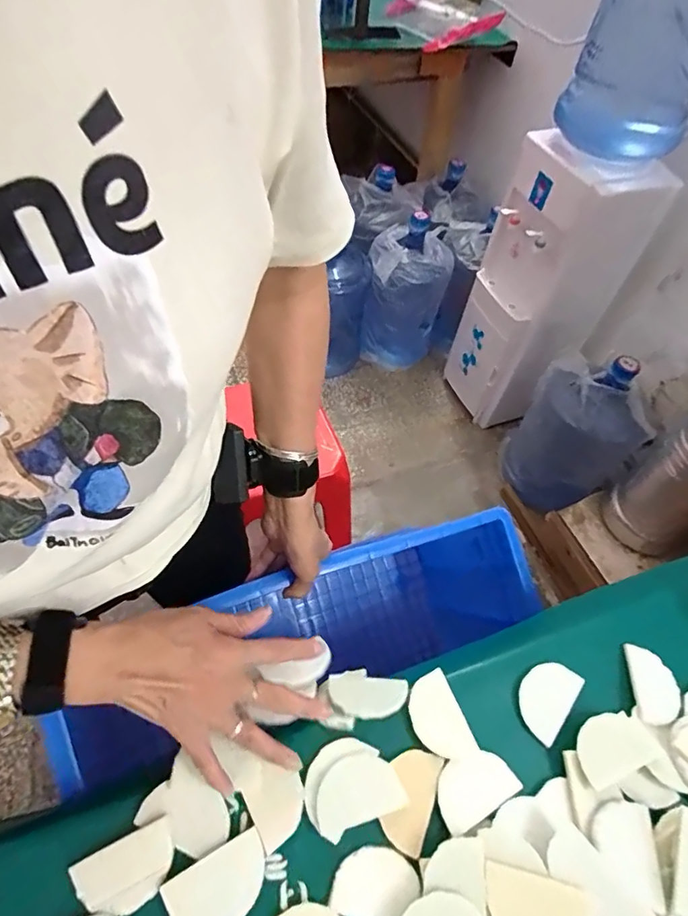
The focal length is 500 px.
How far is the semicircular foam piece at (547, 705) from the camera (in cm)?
44.4
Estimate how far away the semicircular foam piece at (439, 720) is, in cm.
42.4
